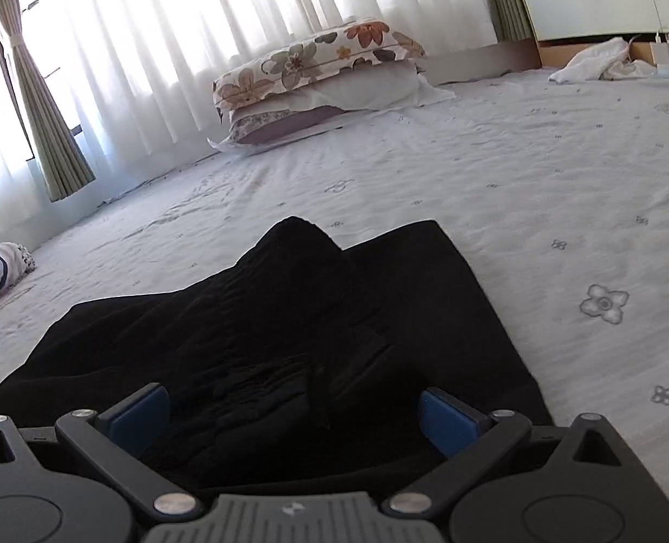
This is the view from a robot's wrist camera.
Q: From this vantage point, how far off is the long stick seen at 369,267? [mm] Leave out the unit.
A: No long stick visible.
